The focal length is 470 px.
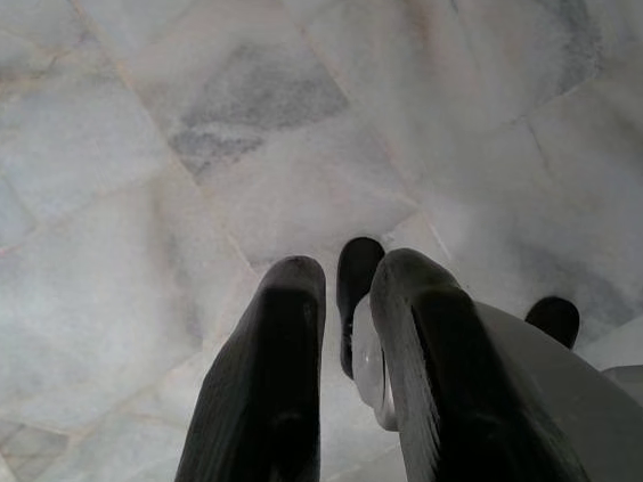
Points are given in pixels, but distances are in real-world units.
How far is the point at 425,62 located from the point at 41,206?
606 millimetres

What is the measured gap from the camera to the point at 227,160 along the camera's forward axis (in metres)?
0.675

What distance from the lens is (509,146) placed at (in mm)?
665

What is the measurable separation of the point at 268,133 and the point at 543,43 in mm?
416

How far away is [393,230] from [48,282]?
51.8cm

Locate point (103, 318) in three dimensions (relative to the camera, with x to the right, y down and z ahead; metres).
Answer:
(-0.325, 0.115, 0.683)

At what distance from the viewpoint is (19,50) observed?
68.8cm

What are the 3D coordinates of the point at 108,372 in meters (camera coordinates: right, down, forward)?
(-0.316, 0.195, 0.682)

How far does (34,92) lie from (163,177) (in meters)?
0.236

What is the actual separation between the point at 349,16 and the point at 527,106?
0.287 metres

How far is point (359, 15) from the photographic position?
67.1cm

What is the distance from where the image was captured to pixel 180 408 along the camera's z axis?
0.679 meters

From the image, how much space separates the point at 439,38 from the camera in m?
0.669

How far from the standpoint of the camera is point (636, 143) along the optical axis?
66.1cm

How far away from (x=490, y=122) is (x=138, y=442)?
27.40 inches

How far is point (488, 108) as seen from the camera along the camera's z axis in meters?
0.666

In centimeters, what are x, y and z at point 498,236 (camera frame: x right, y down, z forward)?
(25.3, -0.6, 66.5)

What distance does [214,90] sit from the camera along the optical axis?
0.676 m
